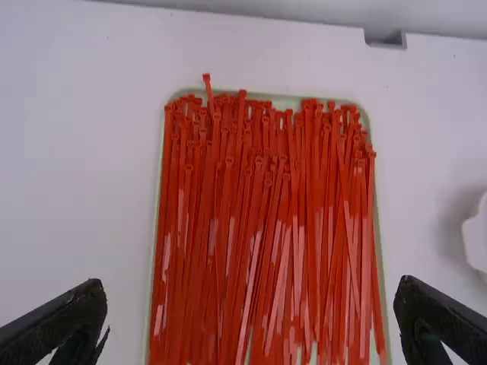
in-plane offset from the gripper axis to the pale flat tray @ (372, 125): 16.6 cm to the right, then 3.2 cm down
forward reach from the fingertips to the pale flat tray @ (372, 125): 32.7 cm
